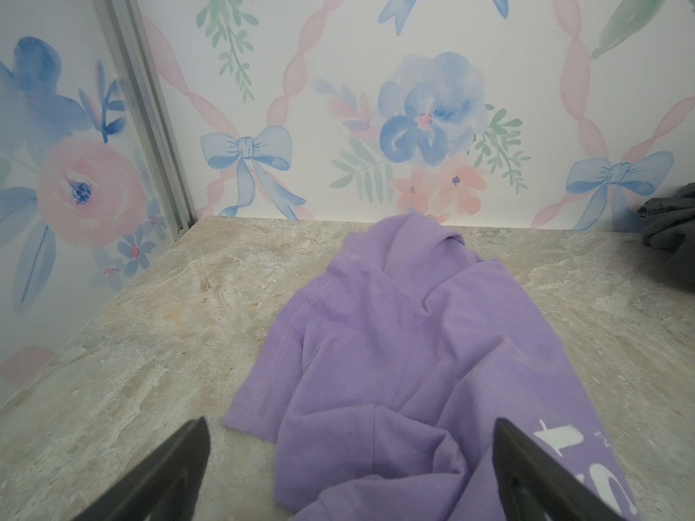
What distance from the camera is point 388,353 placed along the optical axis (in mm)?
241

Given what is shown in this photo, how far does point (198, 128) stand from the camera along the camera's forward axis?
448 mm

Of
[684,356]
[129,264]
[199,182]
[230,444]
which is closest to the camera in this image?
[230,444]

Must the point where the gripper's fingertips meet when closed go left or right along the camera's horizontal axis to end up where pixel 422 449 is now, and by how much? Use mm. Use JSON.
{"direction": "right", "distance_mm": 44}

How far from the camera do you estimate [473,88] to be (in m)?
0.403

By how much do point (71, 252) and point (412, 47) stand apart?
47.4cm

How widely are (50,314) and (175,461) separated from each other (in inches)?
14.15

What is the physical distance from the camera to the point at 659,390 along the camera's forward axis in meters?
0.234

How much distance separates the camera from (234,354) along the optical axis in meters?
0.259

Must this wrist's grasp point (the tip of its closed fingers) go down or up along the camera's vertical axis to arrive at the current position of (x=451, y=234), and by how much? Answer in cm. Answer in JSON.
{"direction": "up", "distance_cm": 8.0}

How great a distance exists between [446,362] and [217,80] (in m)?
0.446

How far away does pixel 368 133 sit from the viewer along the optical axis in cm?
43.8

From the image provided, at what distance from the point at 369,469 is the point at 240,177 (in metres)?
0.439

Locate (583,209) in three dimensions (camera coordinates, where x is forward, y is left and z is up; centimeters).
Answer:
(47.4, -38.4, 7.8)

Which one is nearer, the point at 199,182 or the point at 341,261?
the point at 341,261

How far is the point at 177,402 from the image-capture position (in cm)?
22.2

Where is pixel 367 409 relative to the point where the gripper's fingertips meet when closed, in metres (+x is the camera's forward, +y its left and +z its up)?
(0.091, -0.014, -0.036)

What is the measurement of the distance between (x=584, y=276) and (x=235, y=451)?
0.415m

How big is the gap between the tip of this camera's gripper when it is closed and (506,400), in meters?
0.121

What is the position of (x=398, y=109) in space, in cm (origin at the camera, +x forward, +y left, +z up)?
(42.0, -7.3, 20.1)

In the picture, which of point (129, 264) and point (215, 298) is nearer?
point (215, 298)

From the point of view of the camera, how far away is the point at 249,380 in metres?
0.235

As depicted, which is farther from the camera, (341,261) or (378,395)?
(341,261)

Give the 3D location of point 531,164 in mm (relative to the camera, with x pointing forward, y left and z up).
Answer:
(447, -281, 136)

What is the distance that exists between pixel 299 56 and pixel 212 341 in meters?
0.355

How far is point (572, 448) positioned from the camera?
147 millimetres

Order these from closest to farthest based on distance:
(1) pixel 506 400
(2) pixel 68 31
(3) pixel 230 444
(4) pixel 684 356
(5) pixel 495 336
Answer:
1. (1) pixel 506 400
2. (3) pixel 230 444
3. (5) pixel 495 336
4. (4) pixel 684 356
5. (2) pixel 68 31
